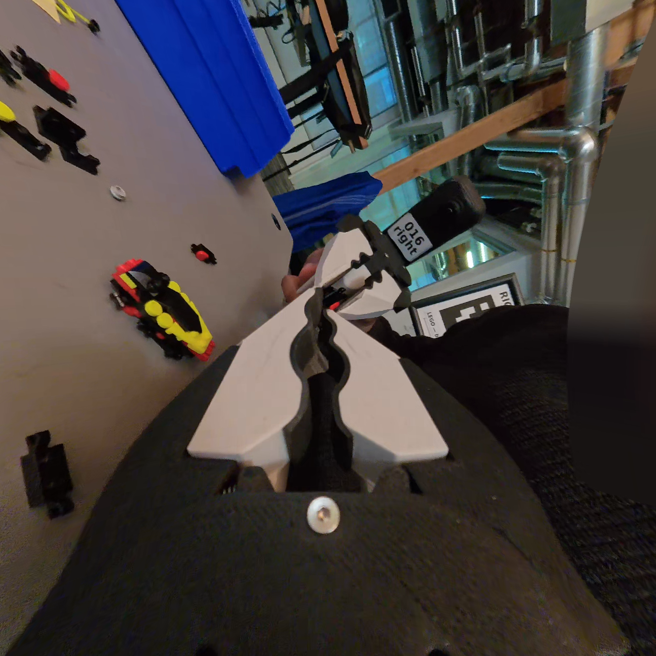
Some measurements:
| farther one between pixel (176,220) and pixel (448,127) | pixel (448,127) |
| 3D dist pixel (176,220) to pixel (208,560) | 240mm |
| measured depth of pixel (415,320) | 851mm |
